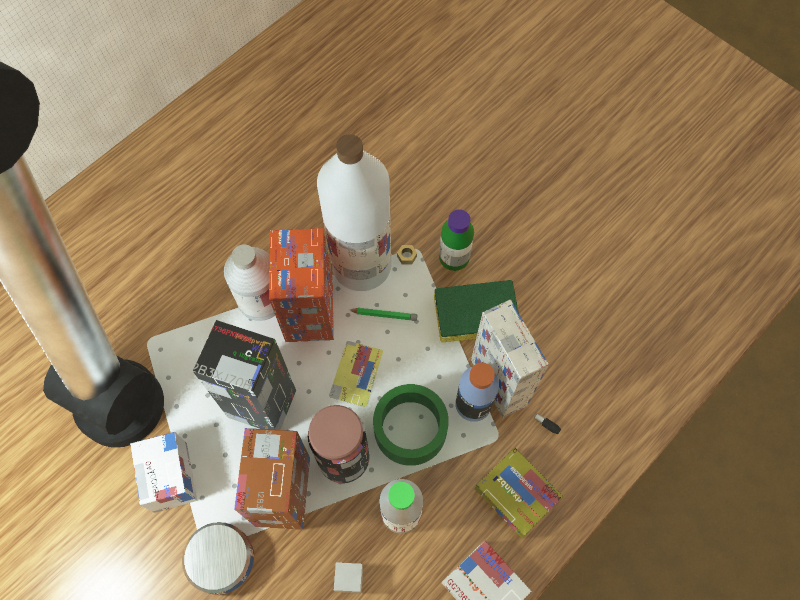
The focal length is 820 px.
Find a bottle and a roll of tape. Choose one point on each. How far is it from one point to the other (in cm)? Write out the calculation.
Bottle: at (476, 392), depth ≈ 102.2 cm
Roll of tape: at (415, 397), depth ≈ 110.8 cm
Gap across the image ≈ 7.6 cm
Depth gap = 110.8 - 102.2 = 8.6 cm
Total distance = √(gap across the image² + depth gap²) = √(7.6² + 8.6²) = 11.5 cm
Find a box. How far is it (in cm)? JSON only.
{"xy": [301, 284], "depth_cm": 102.8}
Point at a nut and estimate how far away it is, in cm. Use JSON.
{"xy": [409, 259], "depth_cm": 120.1}
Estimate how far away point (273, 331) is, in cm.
117.2
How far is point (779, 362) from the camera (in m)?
1.87
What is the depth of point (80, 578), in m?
1.04
